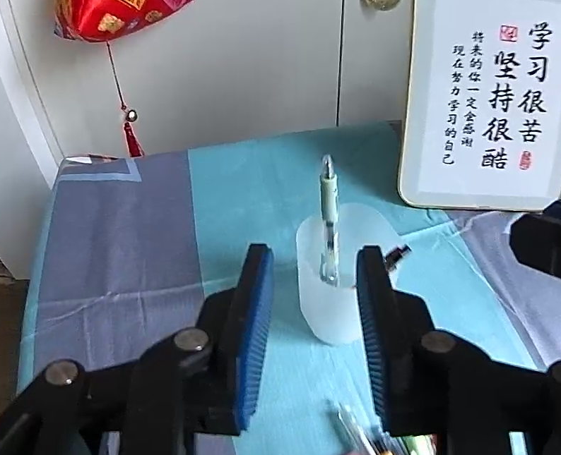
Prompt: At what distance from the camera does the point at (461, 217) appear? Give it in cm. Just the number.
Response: 42.2

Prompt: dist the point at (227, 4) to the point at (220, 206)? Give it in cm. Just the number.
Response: 32.3

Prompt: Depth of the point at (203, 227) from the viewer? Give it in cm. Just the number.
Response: 43.2

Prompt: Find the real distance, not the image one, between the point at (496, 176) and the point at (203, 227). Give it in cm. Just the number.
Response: 30.5

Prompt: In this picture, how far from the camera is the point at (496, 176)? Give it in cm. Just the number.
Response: 40.7

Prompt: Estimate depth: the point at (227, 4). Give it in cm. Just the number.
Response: 56.8

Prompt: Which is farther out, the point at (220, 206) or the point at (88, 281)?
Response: point at (220, 206)

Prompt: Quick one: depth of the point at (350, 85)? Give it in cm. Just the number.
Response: 71.1

